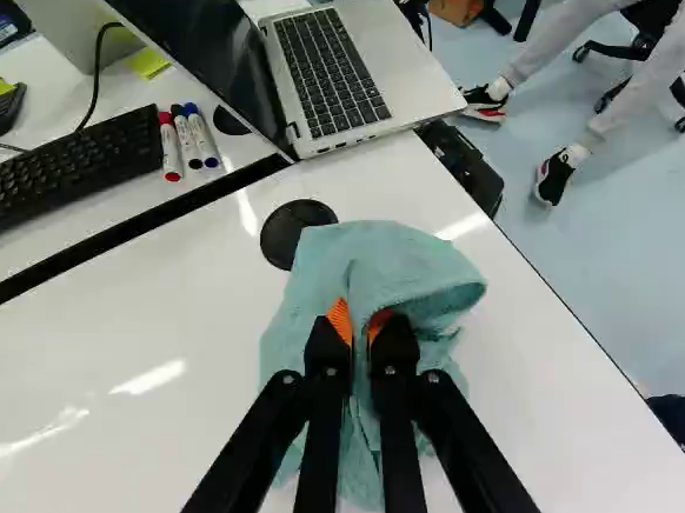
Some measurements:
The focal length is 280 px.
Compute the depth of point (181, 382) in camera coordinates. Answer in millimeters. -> 268 millimeters
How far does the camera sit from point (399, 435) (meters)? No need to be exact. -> 0.10 meters
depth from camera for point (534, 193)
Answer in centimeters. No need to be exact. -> 113 centimeters
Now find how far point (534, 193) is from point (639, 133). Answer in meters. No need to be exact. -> 0.71 meters
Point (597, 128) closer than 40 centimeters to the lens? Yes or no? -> no
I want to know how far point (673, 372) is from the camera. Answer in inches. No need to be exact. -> 33 inches
